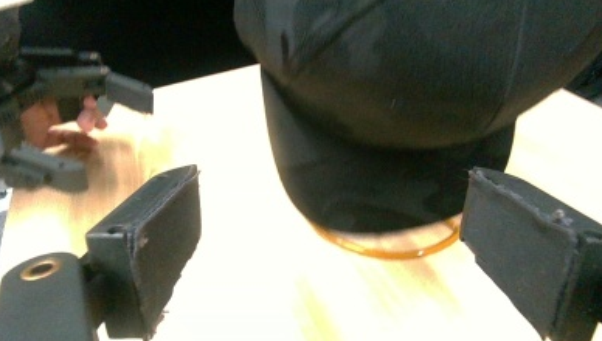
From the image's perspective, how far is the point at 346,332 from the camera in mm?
213

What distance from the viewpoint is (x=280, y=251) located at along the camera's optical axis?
25.5 cm

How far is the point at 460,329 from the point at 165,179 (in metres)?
0.211

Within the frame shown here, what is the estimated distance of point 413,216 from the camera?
0.252m

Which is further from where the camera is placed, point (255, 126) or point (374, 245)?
point (255, 126)

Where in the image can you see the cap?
[425, 70]

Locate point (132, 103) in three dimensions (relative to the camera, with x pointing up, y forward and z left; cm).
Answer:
(5.7, 28.4, 14.3)

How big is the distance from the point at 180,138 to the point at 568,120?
42.2 centimetres

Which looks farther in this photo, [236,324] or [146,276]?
[236,324]

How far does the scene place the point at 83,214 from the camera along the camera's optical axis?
28.3 centimetres

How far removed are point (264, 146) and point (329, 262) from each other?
0.476 ft

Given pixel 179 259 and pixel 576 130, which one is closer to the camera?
pixel 179 259

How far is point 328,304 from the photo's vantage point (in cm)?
22.6

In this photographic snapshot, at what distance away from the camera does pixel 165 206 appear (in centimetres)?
7.3

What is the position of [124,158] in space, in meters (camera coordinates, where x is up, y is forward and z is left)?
(0.012, 0.334, 0.176)

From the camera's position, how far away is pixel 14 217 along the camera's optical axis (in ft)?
0.927

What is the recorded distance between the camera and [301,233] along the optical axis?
0.878 ft

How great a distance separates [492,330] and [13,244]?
1.165ft
